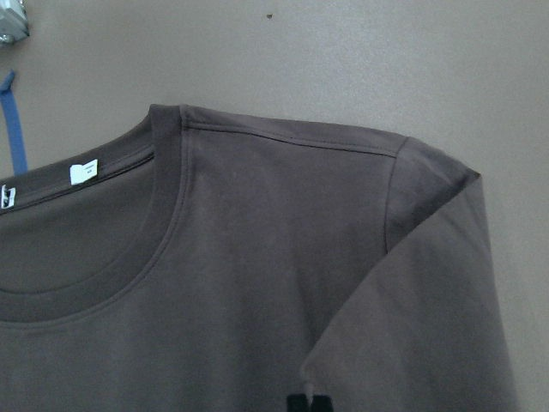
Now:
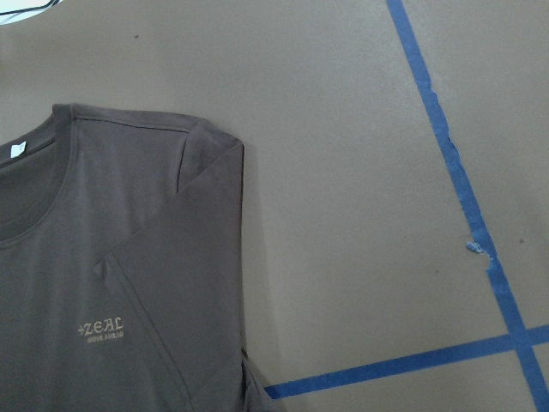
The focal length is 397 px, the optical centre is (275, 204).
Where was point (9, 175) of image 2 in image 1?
[68, 211]
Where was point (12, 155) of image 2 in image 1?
[73, 181]
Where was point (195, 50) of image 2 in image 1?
[384, 38]
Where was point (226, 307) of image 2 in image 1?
out of view
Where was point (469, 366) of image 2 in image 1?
out of view
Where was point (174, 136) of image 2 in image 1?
[367, 162]
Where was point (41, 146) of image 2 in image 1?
[125, 168]
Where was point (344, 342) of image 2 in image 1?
out of view
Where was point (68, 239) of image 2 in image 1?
[183, 316]
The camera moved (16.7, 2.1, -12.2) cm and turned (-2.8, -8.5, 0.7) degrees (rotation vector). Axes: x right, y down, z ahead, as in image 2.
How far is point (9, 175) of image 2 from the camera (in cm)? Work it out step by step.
In image 1: (68, 211)
Lens distortion: small
Without the rotation = (68, 211) rotated by (2.8, 8.5, -0.7) degrees = (138, 194)
Shift in x = 138 − 9 = 129 px
Pixels from centre = 138 − 275 = -137 px
Depth = (focal length × move right − pixels from centre × move ahead) ÷ shift = (397 × 16.7 − (-137) × (-12.2)) ÷ 129 = (6629.9 − 1671.4) ÷ 129 = 4958.5 ÷ 129 = 38.4 cm
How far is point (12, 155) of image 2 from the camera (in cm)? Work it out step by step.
In image 1: (73, 181)
Lens distortion: small
Without the rotation = (73, 181) rotated by (2.8, 8.5, -0.7) degrees = (141, 165)
Shift in x = 141 − 12 = 129 px
Pixels from centre = 141 − 275 = -134 px
Depth = (focal length × move right − pixels from centre × move ahead) ÷ shift = (397 × 16.7 − (-134) × (-12.2)) ÷ 129 = (6629.9 − 1634.8) ÷ 129 = 4995.1 ÷ 129 = 38.7 cm
